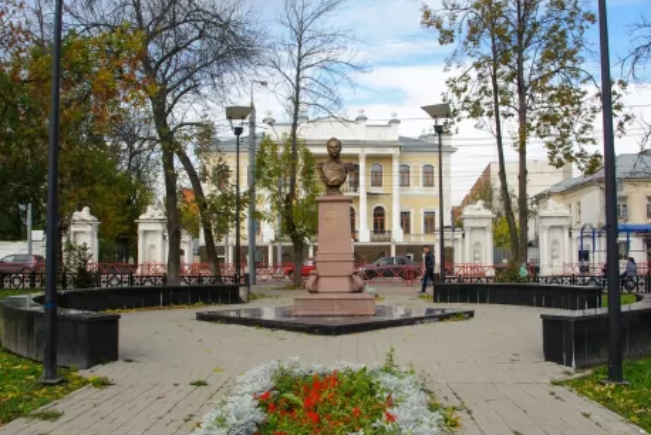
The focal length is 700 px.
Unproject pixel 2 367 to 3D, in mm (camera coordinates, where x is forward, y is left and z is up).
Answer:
(9204, 4242, -1968)

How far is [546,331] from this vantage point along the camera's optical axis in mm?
9829

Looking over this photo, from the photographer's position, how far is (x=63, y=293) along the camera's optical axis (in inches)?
639

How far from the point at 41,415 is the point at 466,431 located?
4.00 meters

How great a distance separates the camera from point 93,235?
33.7 meters

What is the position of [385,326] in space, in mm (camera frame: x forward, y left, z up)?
(14192, -1228, -2211)

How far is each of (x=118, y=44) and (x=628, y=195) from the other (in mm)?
47339

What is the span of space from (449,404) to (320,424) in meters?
2.29

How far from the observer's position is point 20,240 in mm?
48103

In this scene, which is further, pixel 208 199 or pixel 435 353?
pixel 208 199

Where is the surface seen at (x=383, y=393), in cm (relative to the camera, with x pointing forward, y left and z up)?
(635, -52, -160)

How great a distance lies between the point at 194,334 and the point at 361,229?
4973cm

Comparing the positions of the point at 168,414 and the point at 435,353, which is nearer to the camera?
the point at 168,414

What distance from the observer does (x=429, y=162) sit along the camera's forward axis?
214 feet

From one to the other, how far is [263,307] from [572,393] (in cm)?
1219

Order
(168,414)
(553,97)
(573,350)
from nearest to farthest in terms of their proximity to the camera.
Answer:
(168,414) < (573,350) < (553,97)

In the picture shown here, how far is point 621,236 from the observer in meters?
47.4

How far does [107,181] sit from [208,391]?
3297 cm

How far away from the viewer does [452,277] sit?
104 ft

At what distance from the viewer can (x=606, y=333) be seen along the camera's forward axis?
9681 millimetres

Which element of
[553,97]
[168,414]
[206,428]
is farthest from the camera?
[553,97]

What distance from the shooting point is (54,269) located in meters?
8.55

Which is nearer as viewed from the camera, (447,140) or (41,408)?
(41,408)
